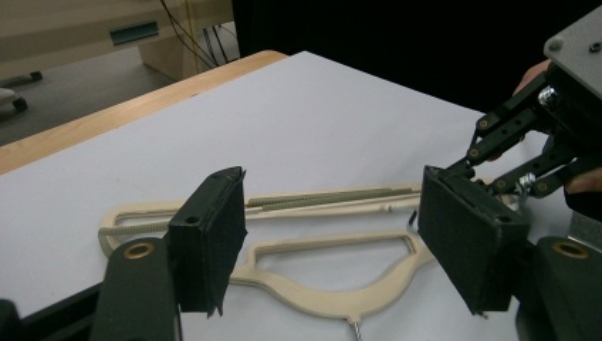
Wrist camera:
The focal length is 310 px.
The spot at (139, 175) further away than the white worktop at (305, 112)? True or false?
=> false
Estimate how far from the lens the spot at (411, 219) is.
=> 311 millimeters
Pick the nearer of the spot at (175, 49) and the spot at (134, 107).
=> the spot at (134, 107)
